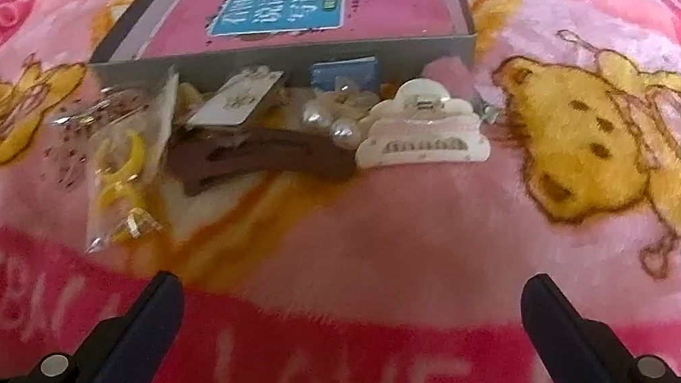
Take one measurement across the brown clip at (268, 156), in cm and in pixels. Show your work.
Real size ≈ 10.1 cm
Opposite edges: (169, 167), (342, 149)
Size in the image = √((342 - 169)² + (167 - 149)²) = 174 px
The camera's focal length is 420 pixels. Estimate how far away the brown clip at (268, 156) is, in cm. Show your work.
Distance = focal length · real size / size in the image = 420 · 10.1 / 174 = 24.4 cm
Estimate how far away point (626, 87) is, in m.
0.262
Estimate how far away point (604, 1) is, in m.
0.338
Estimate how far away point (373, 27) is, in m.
0.338
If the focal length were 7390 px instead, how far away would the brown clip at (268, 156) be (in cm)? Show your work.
Distance = focal length · real size / size in the image = 7390 · 10.1 / 174 = 429.0 cm
